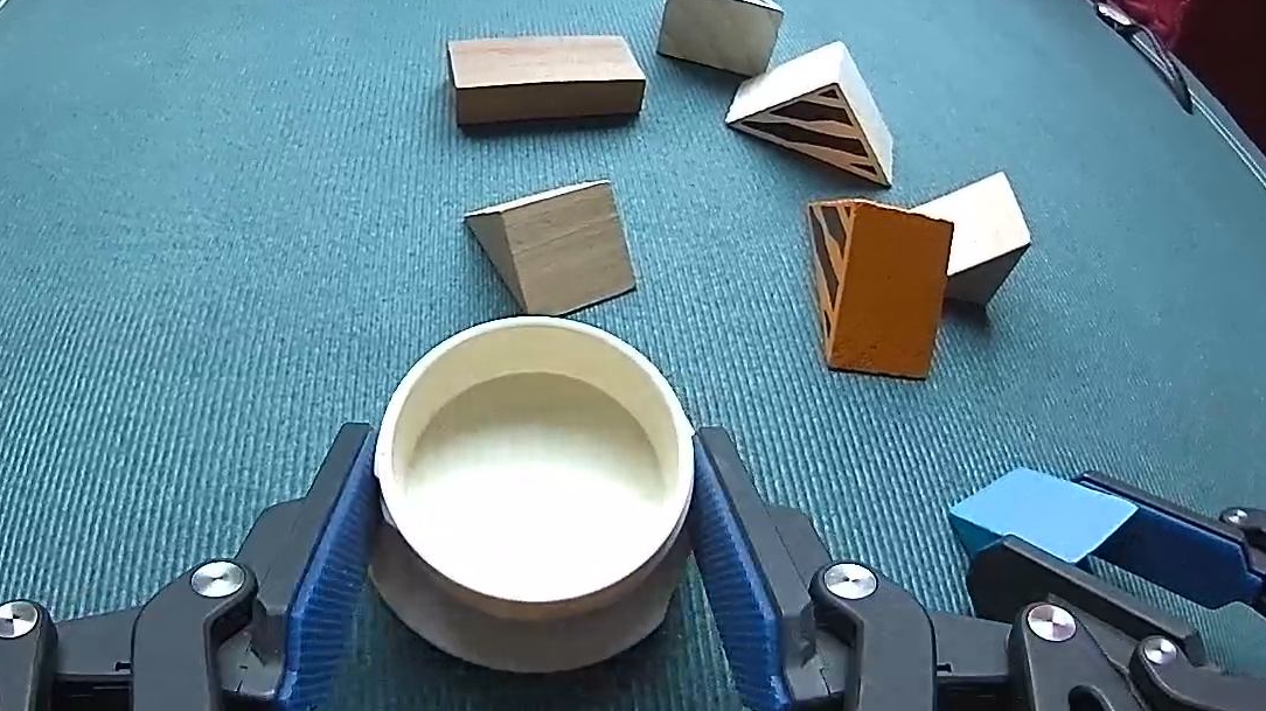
> does moving the cream round bowl near <534, 490> to the pale wedge near <982, 231> mean bringing it closer to the camera or farther from the camera?
farther
> As the image shows it, is the brown bar left or right of the orange block near <878, 285>?
left
> Would you say the brown bar is farther from the viewer than the cream round bowl near <534, 490>, or closer to the viewer?
farther
> To place the plain wedge near <556, 248> at the pale wedge near <982, 231>, which direction across the image would it travel, left or right?
right
> Quick one: in the image, is the cream round bowl near <534, 490> right of the orange block near <878, 285> or left of it?
left
> The plain wedge near <556, 248> stays where it is. Does the brown bar need to move up or down in the image to get there?
down
> Take the cream round bowl near <534, 490> as the reference point: in the frame, is the brown bar up or down from it?
up
